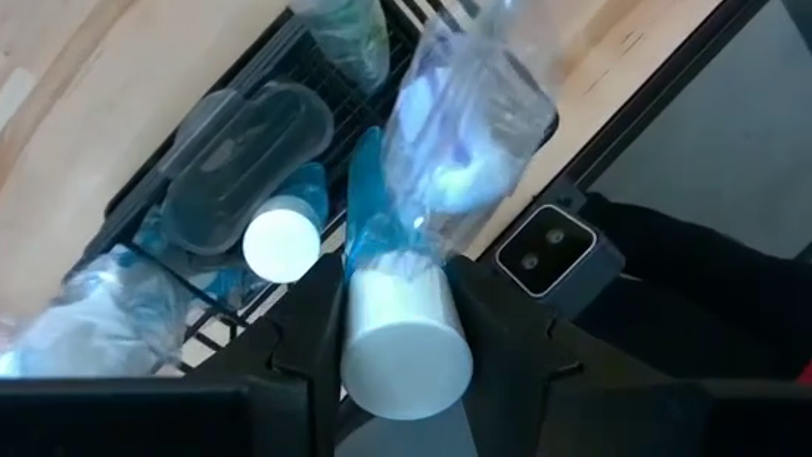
**Question:** distance from camera to the white cap at (282, 235)?
**Answer:** 13.4 cm

**Question:** Tell me how wide the white cap at (282, 235) is.
**Answer:** 2.1 cm

